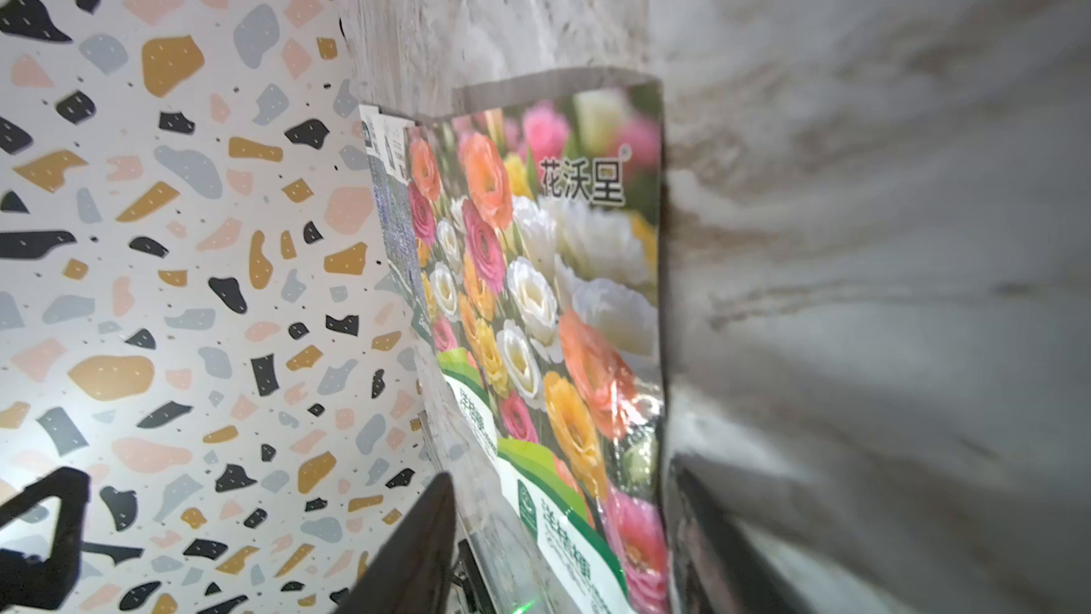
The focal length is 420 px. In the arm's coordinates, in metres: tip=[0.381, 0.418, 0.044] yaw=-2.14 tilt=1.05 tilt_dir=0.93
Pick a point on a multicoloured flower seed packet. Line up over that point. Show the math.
Multicoloured flower seed packet: at (535, 185)
Spot straight below the gripper: (631, 458)
Error right in the image ≈ -0.040 m
Error up in the image ≈ 0.057 m
Image right, in the arm's axes = (cos(yaw), sin(yaw)) = (cos(-2.14), sin(-2.14)) = (-0.539, -0.842)
Image up, in the arm's axes = (-sin(yaw), cos(yaw)) = (0.842, -0.539)
Move = error right × image right + error up × image up = -0.040 × (-0.539, -0.842) + 0.057 × (0.842, -0.539) = (0.070, 0.003) m
New position = tip + move = (0.381, 0.418) + (0.070, 0.003) = (0.451, 0.421) m
Length of the move = √(0.070² + 0.003²) = 0.070 m
Lined up to begin with (within 0.02 m)? 0.070 ≥ 0.02, so no
